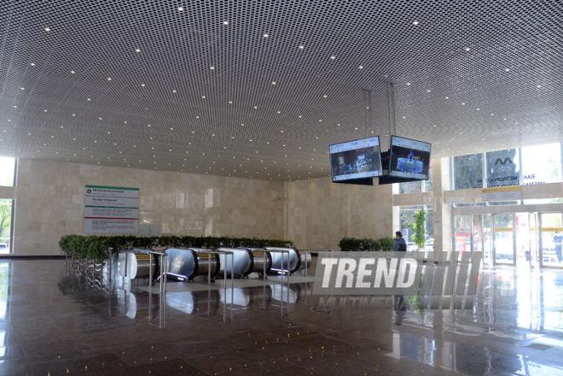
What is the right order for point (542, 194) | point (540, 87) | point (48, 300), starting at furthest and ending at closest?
1. point (542, 194)
2. point (540, 87)
3. point (48, 300)

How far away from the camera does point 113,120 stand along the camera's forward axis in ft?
42.6

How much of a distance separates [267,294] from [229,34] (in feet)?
18.2

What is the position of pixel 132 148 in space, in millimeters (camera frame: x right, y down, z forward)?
(-6334, -1688, 17547)

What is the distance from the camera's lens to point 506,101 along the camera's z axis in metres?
10.8

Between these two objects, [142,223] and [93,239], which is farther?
[142,223]

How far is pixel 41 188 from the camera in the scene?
837 inches

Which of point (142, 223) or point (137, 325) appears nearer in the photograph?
point (137, 325)

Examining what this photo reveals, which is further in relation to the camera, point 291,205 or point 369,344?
point 291,205

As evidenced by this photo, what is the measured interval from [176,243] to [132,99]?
32.6ft

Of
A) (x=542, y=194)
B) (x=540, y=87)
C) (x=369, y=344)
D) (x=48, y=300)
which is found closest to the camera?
(x=369, y=344)

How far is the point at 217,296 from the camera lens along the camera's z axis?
9.03 meters

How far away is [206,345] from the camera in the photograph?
507 centimetres

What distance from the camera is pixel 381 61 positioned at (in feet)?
27.1

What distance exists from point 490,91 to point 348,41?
4.77m

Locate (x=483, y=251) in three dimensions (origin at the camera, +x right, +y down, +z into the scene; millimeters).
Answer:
(9693, 3053, 19812)

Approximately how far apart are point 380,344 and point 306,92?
6.76 m

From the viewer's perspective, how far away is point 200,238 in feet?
62.3

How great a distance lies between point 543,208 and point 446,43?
1359cm

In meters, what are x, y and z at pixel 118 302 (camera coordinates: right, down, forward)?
(-3.22, 2.24, 8.12)

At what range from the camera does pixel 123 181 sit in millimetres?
23422

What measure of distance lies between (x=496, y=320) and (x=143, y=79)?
27.9 ft

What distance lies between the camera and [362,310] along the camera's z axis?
7395mm
